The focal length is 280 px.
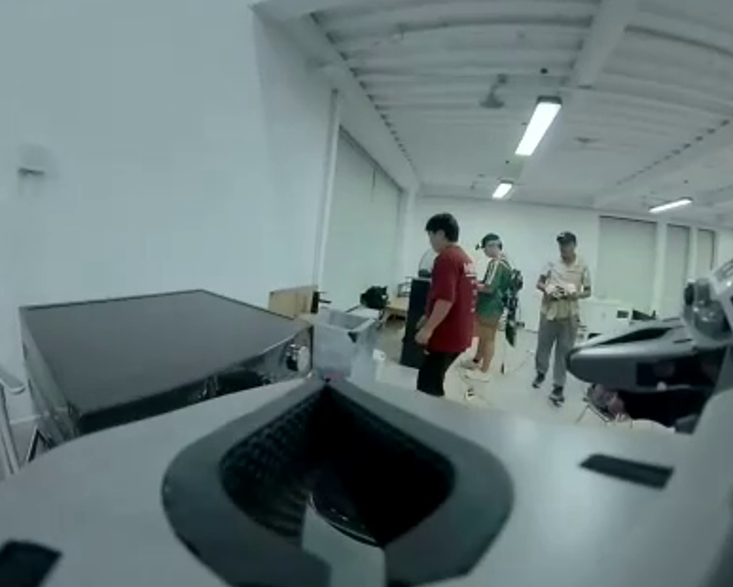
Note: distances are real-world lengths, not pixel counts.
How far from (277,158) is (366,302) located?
331.3 cm

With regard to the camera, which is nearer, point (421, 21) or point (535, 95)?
point (421, 21)

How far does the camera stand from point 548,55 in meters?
1.570

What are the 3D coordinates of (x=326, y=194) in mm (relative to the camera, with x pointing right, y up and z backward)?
(-327, 839, -2302)

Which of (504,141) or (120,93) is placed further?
(504,141)

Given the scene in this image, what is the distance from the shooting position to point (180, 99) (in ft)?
2.858

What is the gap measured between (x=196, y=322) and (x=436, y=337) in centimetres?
162.1

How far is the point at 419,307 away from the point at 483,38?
2.737m

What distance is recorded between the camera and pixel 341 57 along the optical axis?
189.7 cm

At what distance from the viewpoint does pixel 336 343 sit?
6.398ft

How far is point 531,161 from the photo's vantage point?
3874mm

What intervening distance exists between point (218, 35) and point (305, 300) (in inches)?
73.67

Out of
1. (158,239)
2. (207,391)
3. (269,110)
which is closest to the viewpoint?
(207,391)

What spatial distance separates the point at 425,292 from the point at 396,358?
3.372 feet

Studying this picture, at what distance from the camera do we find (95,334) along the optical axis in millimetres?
424

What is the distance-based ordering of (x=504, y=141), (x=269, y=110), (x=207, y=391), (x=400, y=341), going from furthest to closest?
(x=400, y=341)
(x=504, y=141)
(x=269, y=110)
(x=207, y=391)

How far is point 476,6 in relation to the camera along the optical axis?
1.231m

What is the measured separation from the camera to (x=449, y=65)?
1.912 m

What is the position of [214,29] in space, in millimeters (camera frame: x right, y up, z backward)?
(-695, 1253, -883)

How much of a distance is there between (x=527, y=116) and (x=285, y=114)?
2.632m

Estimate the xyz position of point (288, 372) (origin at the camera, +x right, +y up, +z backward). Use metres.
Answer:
(-0.181, -0.193, -0.673)

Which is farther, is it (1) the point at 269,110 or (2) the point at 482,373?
(2) the point at 482,373

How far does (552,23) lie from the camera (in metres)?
1.229
